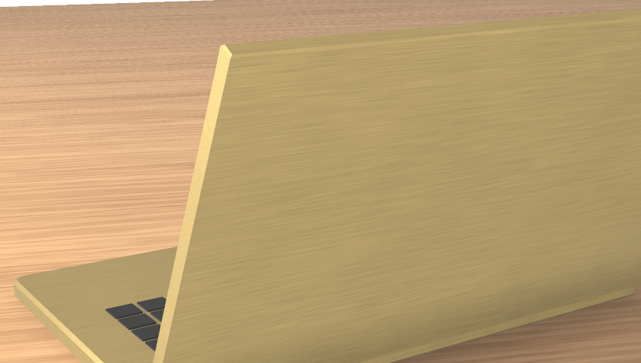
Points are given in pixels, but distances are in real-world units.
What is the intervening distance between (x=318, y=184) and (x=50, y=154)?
2.231 ft

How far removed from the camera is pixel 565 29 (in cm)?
43.8

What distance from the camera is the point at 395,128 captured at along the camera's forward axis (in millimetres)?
426

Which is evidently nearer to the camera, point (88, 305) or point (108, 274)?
point (88, 305)

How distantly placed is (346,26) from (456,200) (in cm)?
173.6

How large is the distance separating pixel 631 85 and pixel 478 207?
91 mm

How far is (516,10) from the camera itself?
247.2cm

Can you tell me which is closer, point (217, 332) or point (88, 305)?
point (217, 332)

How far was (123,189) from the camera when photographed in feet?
2.988

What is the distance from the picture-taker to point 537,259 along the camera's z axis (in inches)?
21.87

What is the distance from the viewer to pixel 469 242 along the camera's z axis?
511 mm

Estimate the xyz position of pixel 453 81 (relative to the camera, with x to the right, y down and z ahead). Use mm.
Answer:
(53, -40, 424)

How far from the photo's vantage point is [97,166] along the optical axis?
0.995 m

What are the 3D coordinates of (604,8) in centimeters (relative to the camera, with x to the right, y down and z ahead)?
(67.0, -40.8, 249.4)

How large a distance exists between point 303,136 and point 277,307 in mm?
99

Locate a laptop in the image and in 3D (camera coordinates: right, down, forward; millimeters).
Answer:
(384, 200), at (27, 8, 454)

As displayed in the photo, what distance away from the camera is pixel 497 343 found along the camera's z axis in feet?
1.882

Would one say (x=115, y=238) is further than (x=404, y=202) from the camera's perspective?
Yes
